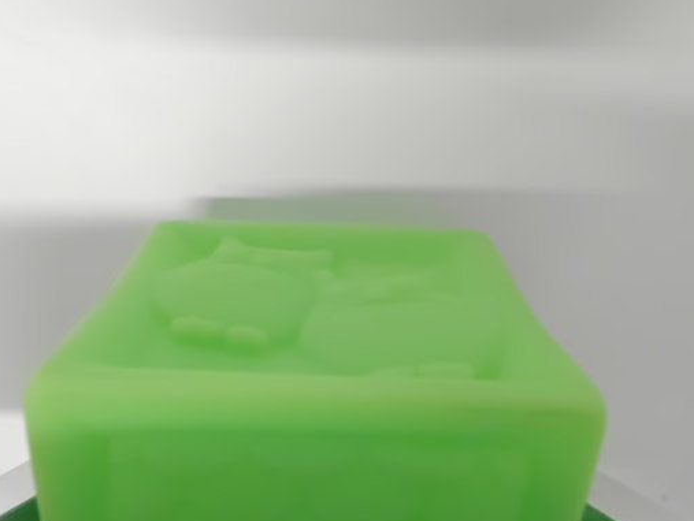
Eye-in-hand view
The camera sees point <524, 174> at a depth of 11.9 centimetres.
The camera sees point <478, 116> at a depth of 11.5 centimetres.
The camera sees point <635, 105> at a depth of 11.6 centimetres.
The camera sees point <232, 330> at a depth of 7.8 centimetres.
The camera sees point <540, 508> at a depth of 7.6 centimetres.
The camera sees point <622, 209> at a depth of 12.1 centimetres.
